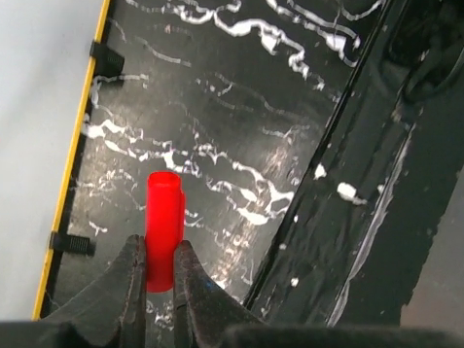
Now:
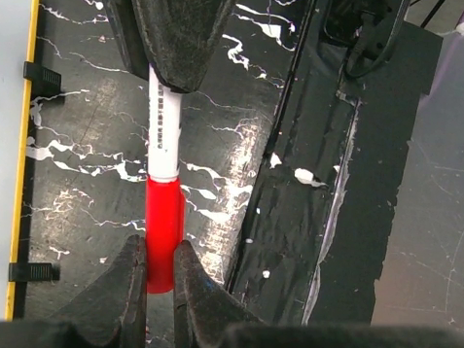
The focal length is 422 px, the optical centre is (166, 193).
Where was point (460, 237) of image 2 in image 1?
out of view
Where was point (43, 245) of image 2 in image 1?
[83, 219]
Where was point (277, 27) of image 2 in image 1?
[342, 40]
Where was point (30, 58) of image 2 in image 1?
[98, 38]
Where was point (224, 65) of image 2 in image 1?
[283, 71]
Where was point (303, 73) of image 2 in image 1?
[360, 89]
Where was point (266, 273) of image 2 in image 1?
[294, 281]
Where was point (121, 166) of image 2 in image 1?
[168, 155]
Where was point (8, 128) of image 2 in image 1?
[68, 102]
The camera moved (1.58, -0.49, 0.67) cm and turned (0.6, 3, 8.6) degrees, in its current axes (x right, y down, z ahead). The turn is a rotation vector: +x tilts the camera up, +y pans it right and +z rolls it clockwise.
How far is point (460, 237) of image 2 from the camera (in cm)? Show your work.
Same point in image 1: out of view, so can't triangulate
Depth by eye ~ 36.7 cm
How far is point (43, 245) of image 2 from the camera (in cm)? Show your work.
Same point in image 1: (83, 219)
Lens distortion: small
Without the rotation = (83, 219) rotated by (-0.6, -3, -8.6) degrees = (65, 238)
Parallax in x = 65 - 43 = 22 px
Pixels from centre = 65 - 166 = -101 px
Depth = (focal length * move right - pixels from centre * move ahead) / parallax = (422 * 1.58 - (-101) * 0.67) / 22 = (666.76 - (-67.67)) / 22 = 734.43 / 22 = 33.4 cm
